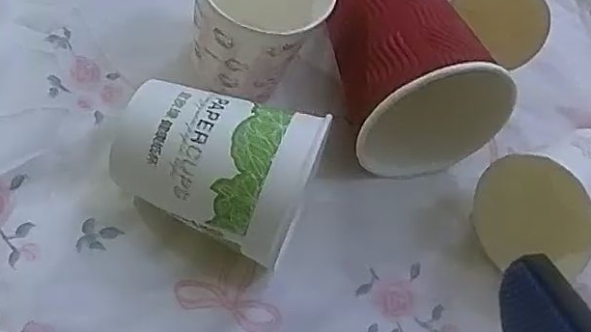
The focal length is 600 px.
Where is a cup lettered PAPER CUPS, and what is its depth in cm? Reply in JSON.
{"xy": [229, 165], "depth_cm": 23.2}
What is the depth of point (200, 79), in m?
0.325
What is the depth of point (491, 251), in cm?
28.5
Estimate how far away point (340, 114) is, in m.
0.327
